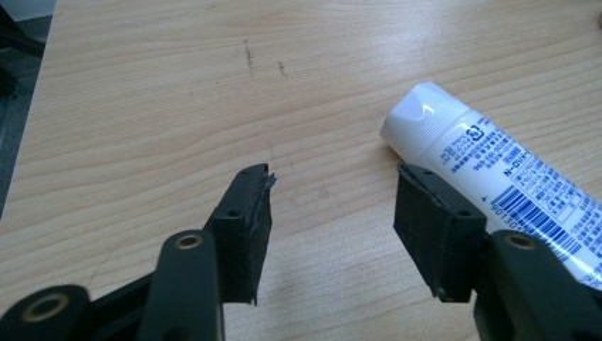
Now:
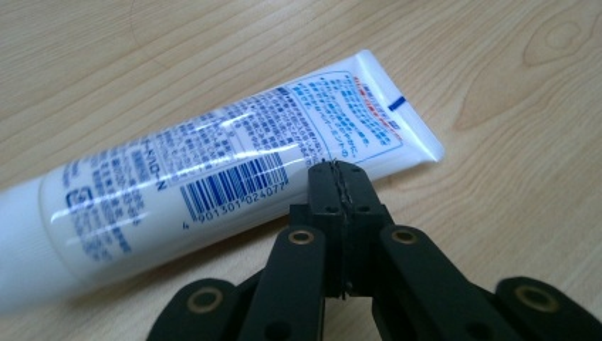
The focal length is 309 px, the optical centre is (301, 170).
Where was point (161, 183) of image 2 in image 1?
[508, 172]
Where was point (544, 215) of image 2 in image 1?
out of view
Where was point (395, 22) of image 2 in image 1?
out of view
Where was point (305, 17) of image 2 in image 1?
[570, 83]
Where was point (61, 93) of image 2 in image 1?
[375, 91]
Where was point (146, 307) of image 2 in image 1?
hidden
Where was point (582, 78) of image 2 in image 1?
out of view
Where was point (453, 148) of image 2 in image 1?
out of view
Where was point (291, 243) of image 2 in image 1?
on the gripper
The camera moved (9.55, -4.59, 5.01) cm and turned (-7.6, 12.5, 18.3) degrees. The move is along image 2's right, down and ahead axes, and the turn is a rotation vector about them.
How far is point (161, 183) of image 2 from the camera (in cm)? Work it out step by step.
Same point in image 1: (508, 172)
Lens distortion: small
Without the rotation = (508, 172) rotated by (7.6, -12.5, -18.3) degrees = (411, 84)
Parallax in x = 411 - 161 = 250 px
Pixels from centre = 411 - 301 = 110 px
Depth = (focal length · move right - pixels from centre · move ahead) / parallax = (309 · 9.55 - 110 · 5.01) / 250 = (2950.95 - 551.1) / 250 = 2399.85 / 250 = 9.6 cm
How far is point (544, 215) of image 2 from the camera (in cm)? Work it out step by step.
Same point in image 1: out of view, so can't triangulate
Depth ≈ 12.2 cm
